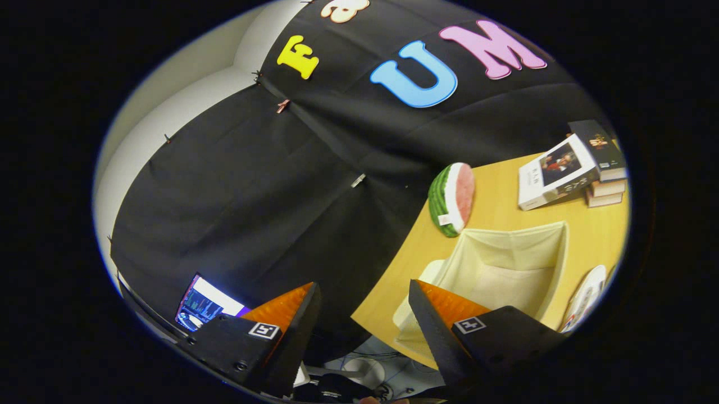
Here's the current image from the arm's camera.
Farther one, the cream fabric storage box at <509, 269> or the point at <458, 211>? the point at <458, 211>
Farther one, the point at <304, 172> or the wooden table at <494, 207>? the point at <304, 172>
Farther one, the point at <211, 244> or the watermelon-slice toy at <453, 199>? the point at <211, 244>
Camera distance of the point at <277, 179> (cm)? 94.0 centimetres
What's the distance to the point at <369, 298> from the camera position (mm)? 615 millimetres
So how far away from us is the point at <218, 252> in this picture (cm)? 73.5 centimetres
